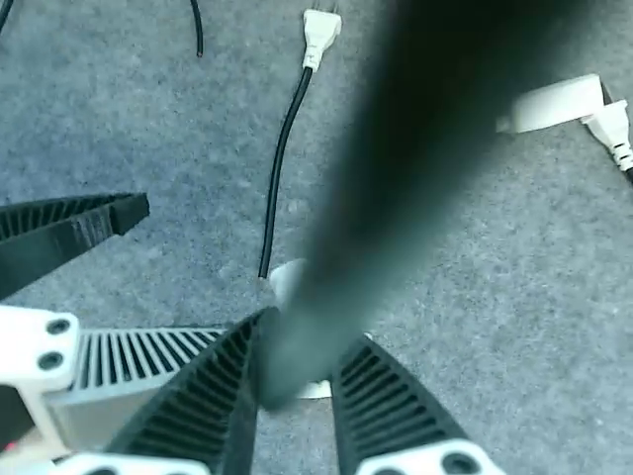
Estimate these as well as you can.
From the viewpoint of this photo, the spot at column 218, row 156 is 0.289 m away.
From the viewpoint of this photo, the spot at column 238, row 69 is 0.303 m away.
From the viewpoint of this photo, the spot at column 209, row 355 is 0.101 m away.
